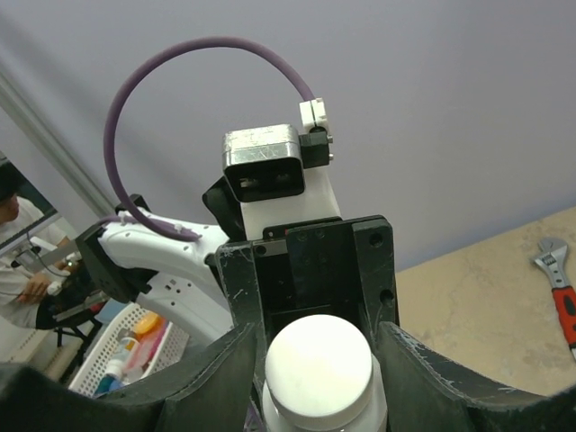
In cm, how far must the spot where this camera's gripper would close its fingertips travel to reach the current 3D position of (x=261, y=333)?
7.9

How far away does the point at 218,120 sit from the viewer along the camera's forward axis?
69.8cm

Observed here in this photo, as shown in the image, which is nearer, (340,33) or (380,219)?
(380,219)

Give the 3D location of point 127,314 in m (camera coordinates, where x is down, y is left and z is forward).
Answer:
(0.264, 0.427, 1.077)

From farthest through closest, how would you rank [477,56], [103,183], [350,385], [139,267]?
1. [103,183]
2. [477,56]
3. [139,267]
4. [350,385]

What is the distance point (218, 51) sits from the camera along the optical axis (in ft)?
2.101

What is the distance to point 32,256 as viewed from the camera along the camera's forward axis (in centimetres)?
115.4

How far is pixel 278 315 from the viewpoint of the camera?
24.0cm

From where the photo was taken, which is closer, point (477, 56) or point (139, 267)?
point (139, 267)

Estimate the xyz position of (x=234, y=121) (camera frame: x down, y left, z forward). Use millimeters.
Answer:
(-166, 92, 696)

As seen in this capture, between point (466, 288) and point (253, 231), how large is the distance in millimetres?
559

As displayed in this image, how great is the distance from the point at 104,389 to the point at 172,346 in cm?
18.7

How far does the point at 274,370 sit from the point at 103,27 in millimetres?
672

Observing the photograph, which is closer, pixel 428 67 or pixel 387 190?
pixel 428 67

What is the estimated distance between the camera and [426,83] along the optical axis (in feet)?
2.082

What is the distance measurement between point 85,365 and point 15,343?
6.220ft

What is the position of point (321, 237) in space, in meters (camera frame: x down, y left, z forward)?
(0.012, -0.020, 0.229)

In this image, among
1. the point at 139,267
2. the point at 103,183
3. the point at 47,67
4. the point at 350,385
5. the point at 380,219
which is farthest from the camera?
the point at 103,183

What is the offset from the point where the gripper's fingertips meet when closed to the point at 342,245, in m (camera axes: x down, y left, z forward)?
(-0.021, -0.022, 0.085)

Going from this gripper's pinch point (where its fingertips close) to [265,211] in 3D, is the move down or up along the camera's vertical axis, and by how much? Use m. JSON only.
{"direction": "up", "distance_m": 0.040}

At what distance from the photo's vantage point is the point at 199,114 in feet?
2.287

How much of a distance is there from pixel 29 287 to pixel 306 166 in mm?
1792

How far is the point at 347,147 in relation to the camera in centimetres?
70.2

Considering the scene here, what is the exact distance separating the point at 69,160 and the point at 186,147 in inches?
8.33

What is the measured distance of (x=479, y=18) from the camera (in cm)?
58.0

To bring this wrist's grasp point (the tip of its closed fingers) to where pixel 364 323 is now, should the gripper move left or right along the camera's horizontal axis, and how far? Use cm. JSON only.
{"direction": "right", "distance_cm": 3.5}

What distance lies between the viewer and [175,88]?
2.223 ft
